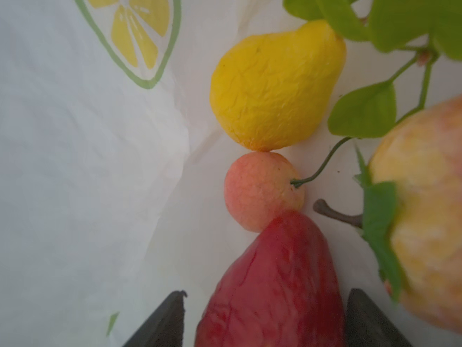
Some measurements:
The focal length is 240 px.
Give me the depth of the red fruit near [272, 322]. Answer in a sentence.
From the viewpoint of this photo, the red fruit near [272, 322] is 7.4cm away.

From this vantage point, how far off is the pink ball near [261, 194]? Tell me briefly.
The scene depth at the pink ball near [261, 194] is 10.4cm.

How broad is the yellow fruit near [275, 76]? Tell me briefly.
Measured across, the yellow fruit near [275, 76] comes to 5.3cm.

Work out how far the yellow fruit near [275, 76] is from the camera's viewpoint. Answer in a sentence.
The distance between the lens and the yellow fruit near [275, 76] is 9.1cm.

